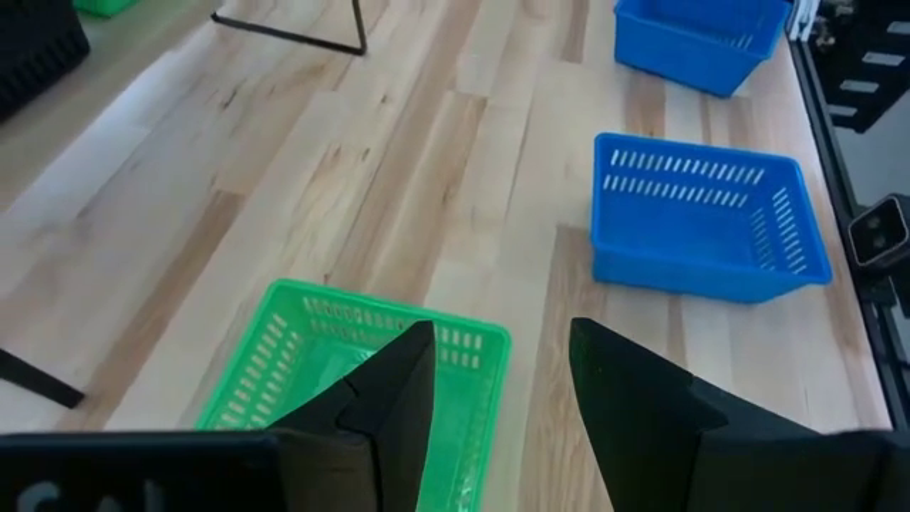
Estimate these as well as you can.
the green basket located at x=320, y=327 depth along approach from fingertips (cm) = 19
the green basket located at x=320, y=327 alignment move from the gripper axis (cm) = 11 to the left; 10 down
